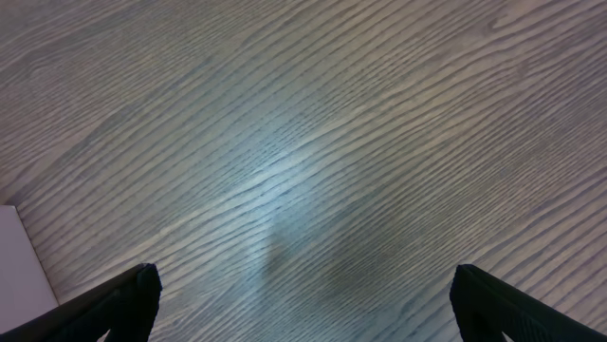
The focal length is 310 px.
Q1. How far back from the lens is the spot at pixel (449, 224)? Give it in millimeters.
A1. Roughly 268 millimeters from the viewpoint.

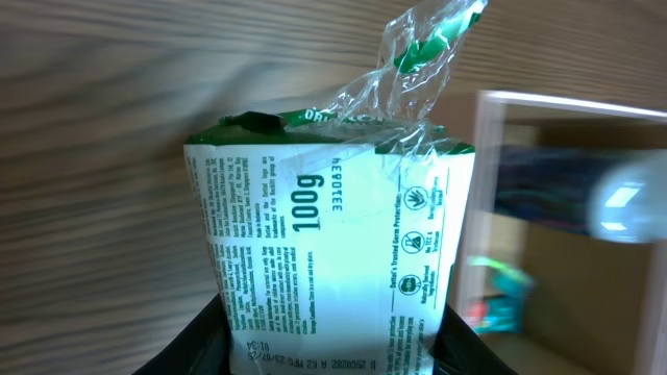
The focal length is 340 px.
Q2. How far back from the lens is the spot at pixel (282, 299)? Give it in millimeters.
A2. Roughly 67 millimeters from the viewpoint.

